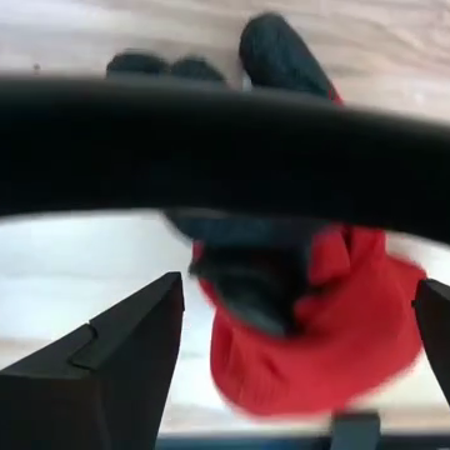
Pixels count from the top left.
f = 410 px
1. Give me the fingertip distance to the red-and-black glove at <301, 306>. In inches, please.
0.2
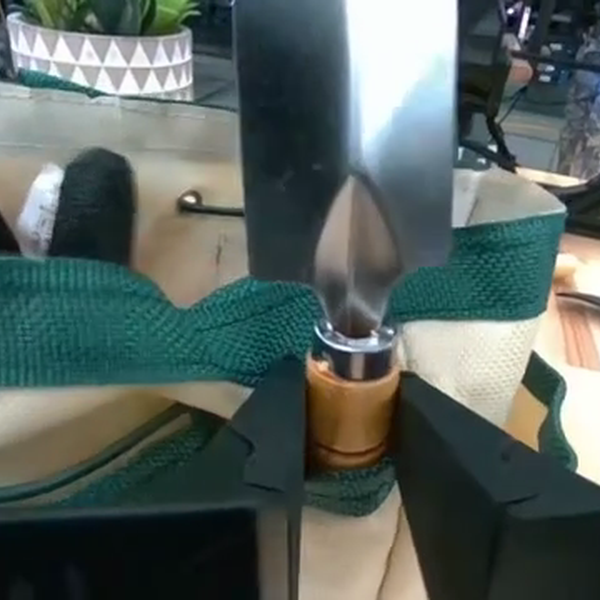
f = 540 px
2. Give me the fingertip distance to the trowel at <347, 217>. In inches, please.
1.9
